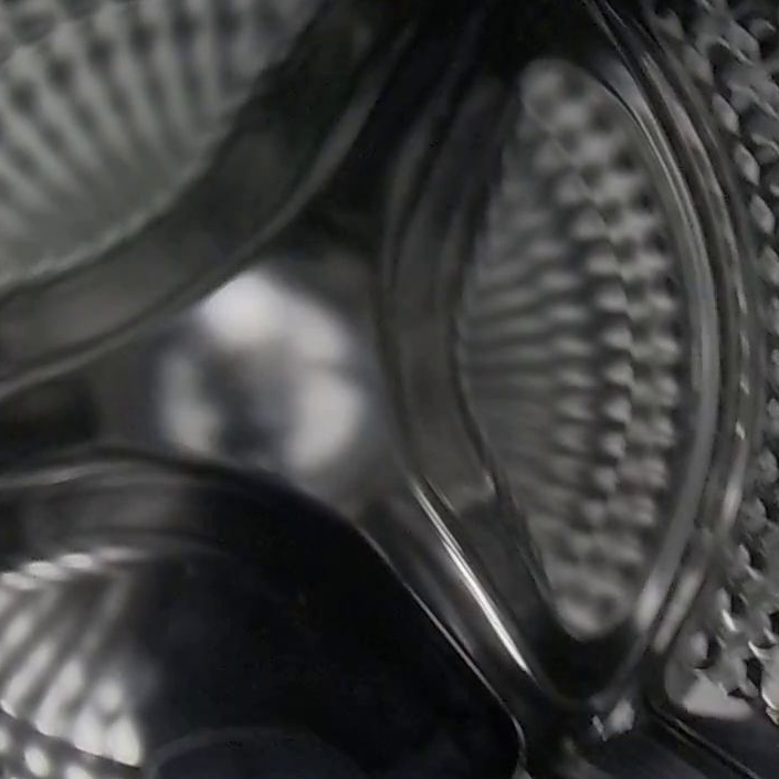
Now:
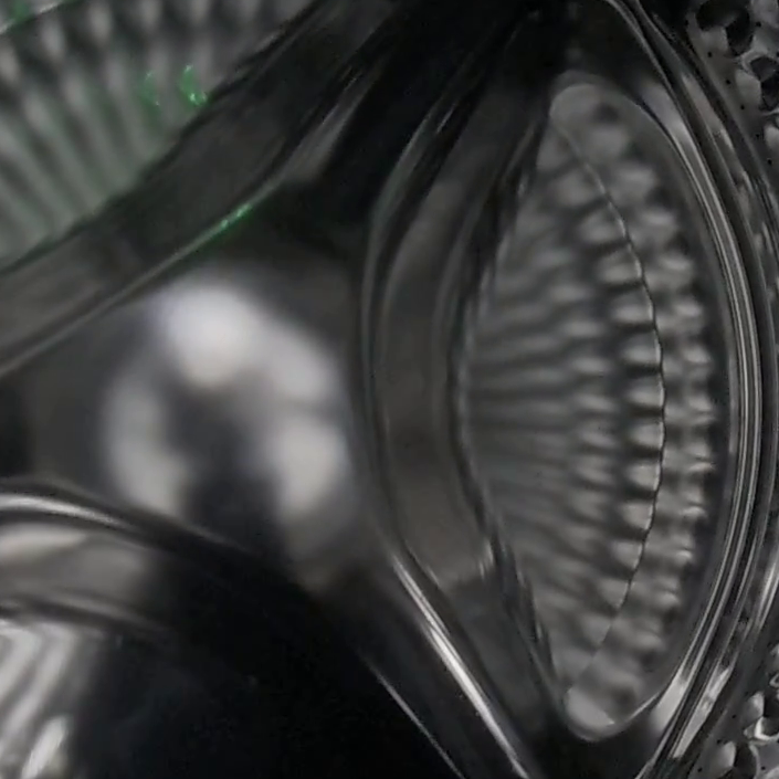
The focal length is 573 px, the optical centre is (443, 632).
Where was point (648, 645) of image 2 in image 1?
[627, 558]
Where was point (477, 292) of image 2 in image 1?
[473, 256]
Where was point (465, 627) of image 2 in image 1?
[475, 546]
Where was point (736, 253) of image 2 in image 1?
[693, 212]
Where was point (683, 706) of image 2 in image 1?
[661, 608]
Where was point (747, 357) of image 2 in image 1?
[705, 303]
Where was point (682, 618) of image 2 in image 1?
[657, 533]
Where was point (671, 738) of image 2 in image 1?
[651, 635]
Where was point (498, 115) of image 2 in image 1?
[483, 99]
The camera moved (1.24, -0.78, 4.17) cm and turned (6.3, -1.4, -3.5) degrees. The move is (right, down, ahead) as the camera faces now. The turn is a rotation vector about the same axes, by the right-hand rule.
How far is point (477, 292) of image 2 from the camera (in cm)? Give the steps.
Same point in image 1: (473, 256)
Lens distortion: too large to triangulate
Estimated depth ≈ 17.8 cm
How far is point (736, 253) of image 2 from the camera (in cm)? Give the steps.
Same point in image 1: (693, 212)
Lens distortion: too large to triangulate
Estimated depth ≈ 21.7 cm
